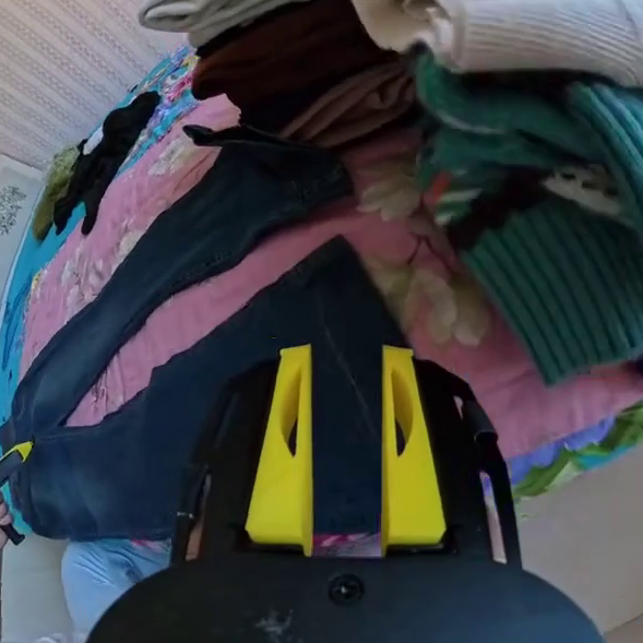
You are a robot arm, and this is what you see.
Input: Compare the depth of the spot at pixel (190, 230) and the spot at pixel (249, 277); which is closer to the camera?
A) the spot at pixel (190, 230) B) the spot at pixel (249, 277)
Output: B
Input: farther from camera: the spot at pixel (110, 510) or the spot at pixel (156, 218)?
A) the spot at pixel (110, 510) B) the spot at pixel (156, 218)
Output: B
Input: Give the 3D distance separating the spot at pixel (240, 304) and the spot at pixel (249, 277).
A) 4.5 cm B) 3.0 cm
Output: B
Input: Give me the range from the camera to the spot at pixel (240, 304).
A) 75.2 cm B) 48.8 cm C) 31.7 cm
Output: C
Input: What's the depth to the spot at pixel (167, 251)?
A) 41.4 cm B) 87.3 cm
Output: A
